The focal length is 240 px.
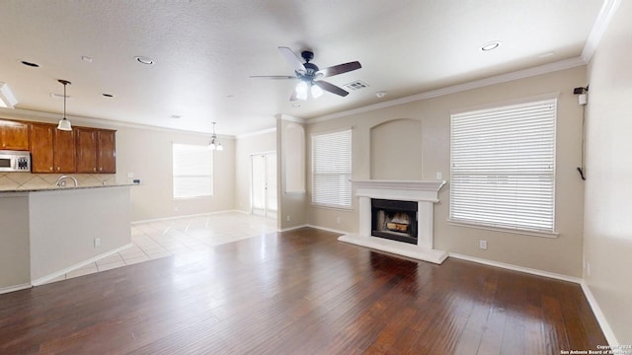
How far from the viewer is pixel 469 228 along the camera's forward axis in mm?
3914

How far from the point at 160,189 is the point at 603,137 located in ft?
29.3

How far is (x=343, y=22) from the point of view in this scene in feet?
7.50

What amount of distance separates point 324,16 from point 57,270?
4.73m

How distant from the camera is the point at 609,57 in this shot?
217 cm

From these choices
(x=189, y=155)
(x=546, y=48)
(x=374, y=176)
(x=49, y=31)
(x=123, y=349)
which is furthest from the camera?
(x=189, y=155)

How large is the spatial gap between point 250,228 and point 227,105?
3.12 m

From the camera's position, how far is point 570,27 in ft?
7.86

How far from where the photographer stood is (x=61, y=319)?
7.76 feet

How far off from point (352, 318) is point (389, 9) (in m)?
2.86

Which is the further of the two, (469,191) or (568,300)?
(469,191)

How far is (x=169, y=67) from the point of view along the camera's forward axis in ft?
10.6

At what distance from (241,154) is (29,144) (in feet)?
16.3

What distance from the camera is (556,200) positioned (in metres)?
3.21

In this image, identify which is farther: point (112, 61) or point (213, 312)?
point (112, 61)

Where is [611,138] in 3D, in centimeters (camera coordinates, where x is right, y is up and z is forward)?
(251, 33, 208)

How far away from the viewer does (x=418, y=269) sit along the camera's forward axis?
357 centimetres

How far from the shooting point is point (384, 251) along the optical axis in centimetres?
438

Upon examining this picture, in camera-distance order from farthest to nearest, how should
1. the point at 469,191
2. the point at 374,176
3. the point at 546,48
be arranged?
the point at 374,176
the point at 469,191
the point at 546,48

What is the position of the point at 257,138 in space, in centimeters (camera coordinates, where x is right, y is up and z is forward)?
(-196, 130, 815)

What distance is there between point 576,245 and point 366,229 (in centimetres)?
306

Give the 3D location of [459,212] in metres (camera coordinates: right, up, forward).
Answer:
(2.37, -0.58, 4.03)

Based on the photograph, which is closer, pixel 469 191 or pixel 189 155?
pixel 469 191
